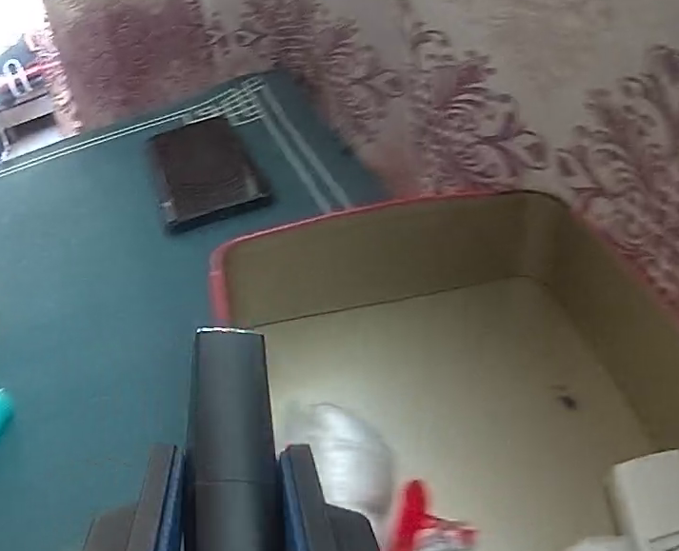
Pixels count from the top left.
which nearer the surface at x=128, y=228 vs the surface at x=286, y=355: The surface at x=286, y=355.
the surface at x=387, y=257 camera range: 12 inches.
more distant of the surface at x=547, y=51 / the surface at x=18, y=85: The surface at x=18, y=85.
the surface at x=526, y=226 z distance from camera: 12 inches.
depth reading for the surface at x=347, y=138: 18 inches.
